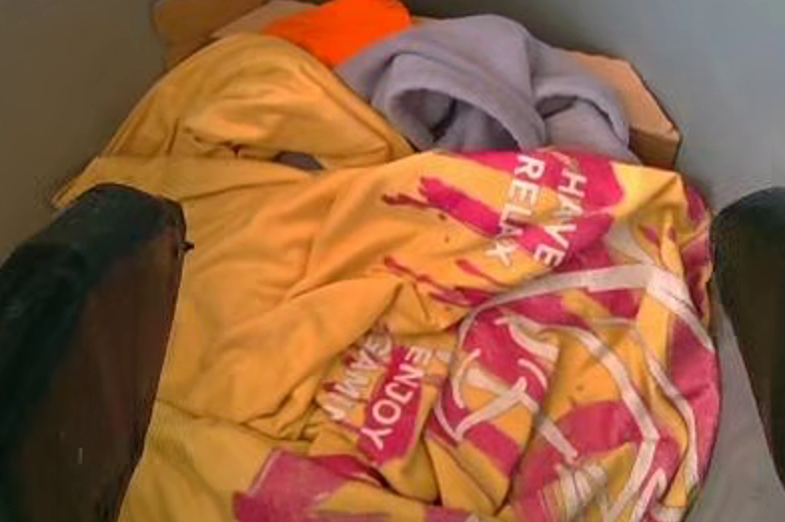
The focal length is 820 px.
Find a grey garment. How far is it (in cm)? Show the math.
Position in the image: (459, 85)
Opposite edges: (339, 75), (612, 91)
Size in pixels = √((612 − 339)² + (91 − 75)²) = 273 px
Actual size ≈ 10.5 cm
Depth = focal length × actual size / size in pixels = 820 × 10.5 / 273 = 31.5 cm
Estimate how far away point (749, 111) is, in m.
0.274
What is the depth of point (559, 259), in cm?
29.4
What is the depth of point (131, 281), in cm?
8.1
